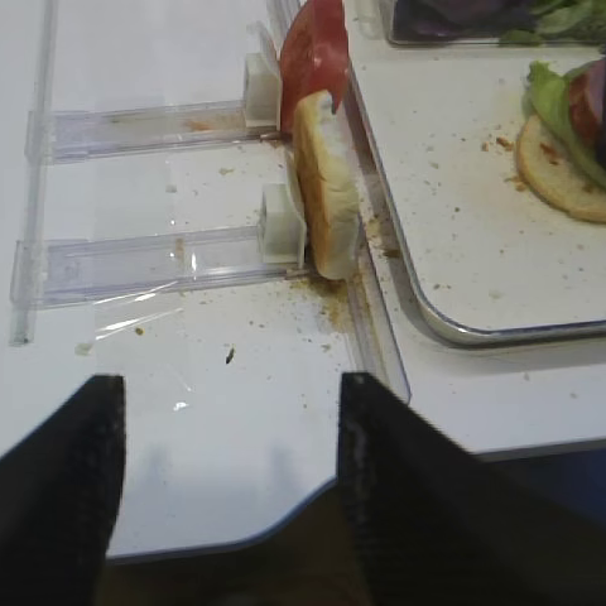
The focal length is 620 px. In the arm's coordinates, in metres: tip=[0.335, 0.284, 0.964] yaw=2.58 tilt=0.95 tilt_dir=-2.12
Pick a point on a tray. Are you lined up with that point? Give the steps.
Tray: pixel (453, 331)
Spot straight below the gripper: (233, 557)
Error right in the image: about 0.105 m
Error up in the image: about 0.093 m
Image right, in the arm's axes = (cos(yaw), sin(yaw)) = (cos(2.58), sin(2.58)) = (-0.846, 0.533)
Image up, in the arm's axes = (-sin(yaw), cos(yaw)) = (-0.533, -0.846)
Move = error right * image right + error up * image up = 0.105 * (-0.846, 0.533) + 0.093 * (-0.533, -0.846) = (-0.138, -0.023) m
Goal = tip + move = (0.335, 0.284) + (-0.138, -0.023) = (0.197, 0.261) m
Length of the move = sqrt((-0.138)^2 + (-0.023)^2) = 0.140 m
Lined up (within 0.02 m)? 0.140 >= 0.02, so no
